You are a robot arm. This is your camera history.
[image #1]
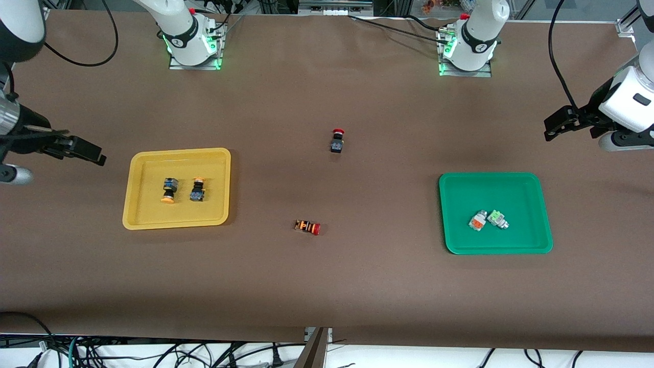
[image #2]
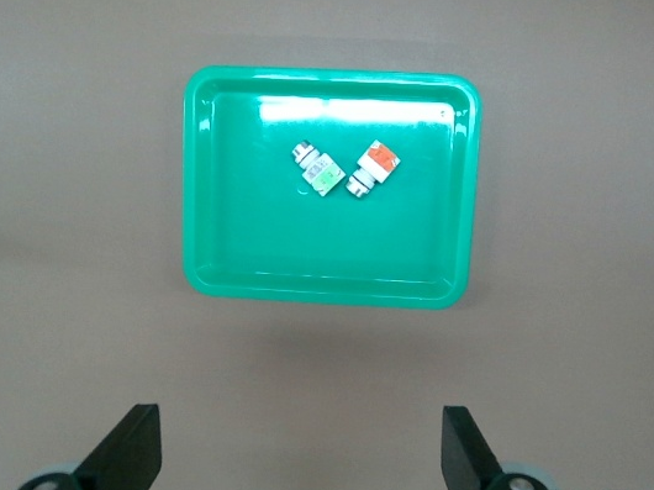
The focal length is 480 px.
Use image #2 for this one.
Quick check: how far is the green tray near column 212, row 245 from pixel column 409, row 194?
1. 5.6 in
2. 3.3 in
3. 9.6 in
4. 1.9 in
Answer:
3
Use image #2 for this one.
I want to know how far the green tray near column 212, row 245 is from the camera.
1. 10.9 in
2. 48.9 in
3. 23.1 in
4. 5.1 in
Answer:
3
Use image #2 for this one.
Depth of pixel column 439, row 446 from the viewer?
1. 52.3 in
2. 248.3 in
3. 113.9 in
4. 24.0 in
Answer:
4
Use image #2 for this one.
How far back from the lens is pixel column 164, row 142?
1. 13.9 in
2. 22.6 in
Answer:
2
